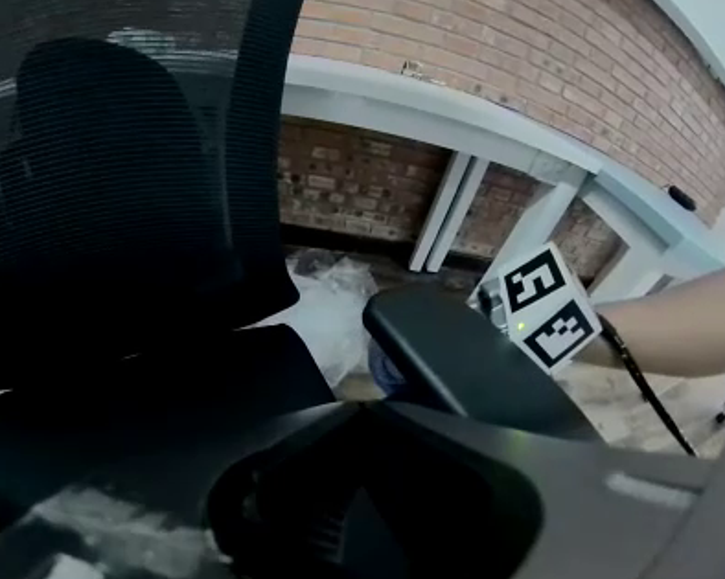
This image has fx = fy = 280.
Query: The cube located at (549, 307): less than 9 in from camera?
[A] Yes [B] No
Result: A
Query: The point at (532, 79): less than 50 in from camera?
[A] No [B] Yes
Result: B
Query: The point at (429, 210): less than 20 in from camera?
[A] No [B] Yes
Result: A
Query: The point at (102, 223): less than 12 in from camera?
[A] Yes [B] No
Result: A
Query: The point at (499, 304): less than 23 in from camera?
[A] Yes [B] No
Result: A
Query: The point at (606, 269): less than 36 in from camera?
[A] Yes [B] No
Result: B
